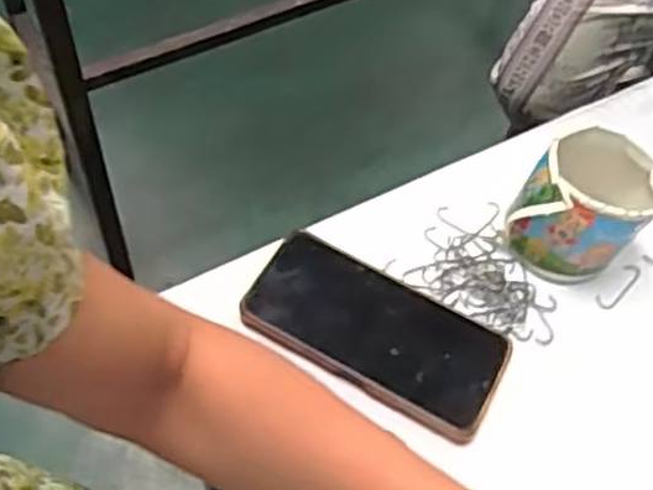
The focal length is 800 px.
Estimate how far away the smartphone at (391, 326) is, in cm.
53.2
